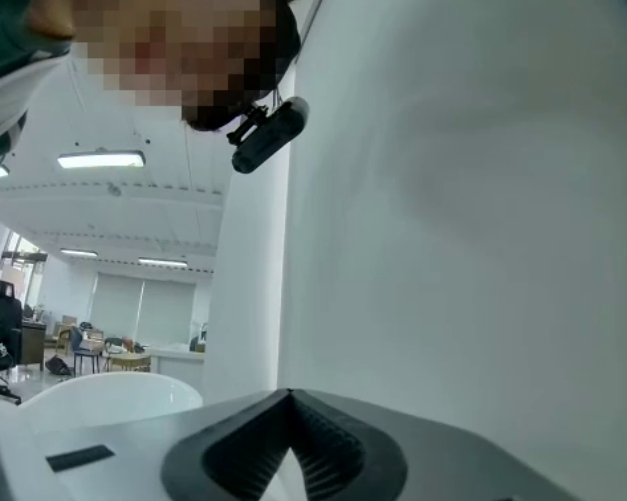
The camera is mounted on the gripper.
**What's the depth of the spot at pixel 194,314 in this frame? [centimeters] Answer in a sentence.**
In this image, the depth of the spot at pixel 194,314 is roughly 383.1cm.

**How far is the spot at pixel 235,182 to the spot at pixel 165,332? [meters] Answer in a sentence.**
In the real scene, the spot at pixel 235,182 and the spot at pixel 165,332 are separated by 4.682m, point to point.

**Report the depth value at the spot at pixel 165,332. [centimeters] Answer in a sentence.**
Measured from the camera, the spot at pixel 165,332 is 352.7cm away.

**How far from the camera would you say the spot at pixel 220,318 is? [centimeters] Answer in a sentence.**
Looking through the camera, the spot at pixel 220,318 is about 42.5cm away.

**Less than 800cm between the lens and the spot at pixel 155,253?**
yes

